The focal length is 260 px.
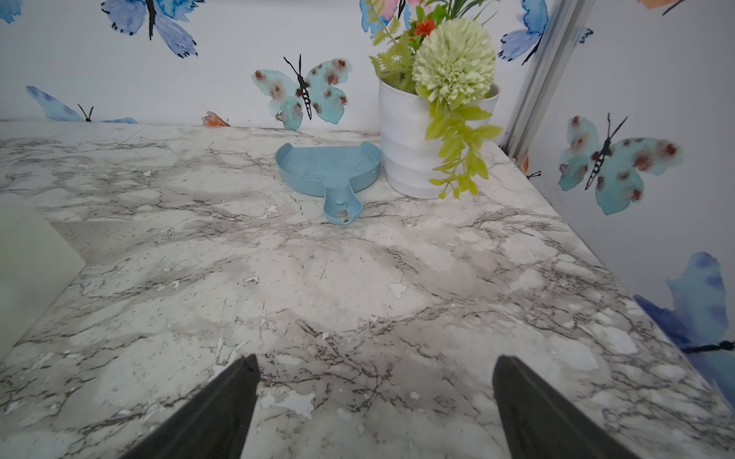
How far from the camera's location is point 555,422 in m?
0.07

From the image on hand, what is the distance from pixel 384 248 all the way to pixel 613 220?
0.996ft

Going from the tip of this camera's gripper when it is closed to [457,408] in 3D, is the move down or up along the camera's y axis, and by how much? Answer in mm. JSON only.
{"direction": "down", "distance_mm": 55}

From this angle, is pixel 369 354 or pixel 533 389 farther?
pixel 369 354

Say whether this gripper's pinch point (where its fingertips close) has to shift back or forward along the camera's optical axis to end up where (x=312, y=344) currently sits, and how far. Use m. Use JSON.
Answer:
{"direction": "forward", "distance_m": 0.089}

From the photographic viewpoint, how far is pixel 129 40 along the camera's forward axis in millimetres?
356

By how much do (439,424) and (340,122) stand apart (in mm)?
411

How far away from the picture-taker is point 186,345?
0.583 feet

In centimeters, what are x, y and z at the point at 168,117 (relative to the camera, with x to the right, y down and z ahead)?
(-32.7, -16.8, 41.8)

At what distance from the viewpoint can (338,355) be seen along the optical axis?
180mm

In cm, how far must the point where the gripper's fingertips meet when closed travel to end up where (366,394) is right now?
8.4

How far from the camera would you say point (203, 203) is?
0.940 feet

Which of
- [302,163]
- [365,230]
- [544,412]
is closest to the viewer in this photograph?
[544,412]

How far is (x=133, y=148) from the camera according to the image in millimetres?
358

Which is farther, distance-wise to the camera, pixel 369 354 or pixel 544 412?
pixel 369 354

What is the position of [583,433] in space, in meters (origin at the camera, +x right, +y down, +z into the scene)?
(0.051, 0.046, 0.061)

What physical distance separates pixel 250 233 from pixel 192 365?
11.9 cm

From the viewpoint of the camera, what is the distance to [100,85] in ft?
1.26

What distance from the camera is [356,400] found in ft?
0.53

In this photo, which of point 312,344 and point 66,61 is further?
point 66,61

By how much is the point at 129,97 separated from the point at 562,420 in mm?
585

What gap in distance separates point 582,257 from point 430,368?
203 millimetres

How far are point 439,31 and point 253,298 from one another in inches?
9.68

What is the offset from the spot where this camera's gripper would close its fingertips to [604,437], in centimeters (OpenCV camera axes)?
(5.5, -0.5, -3.5)

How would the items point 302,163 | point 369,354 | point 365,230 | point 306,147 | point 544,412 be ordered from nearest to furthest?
point 544,412 → point 369,354 → point 365,230 → point 302,163 → point 306,147

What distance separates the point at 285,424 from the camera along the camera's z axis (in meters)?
0.15

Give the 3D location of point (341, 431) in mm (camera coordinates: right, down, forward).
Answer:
(-16, 110, 150)
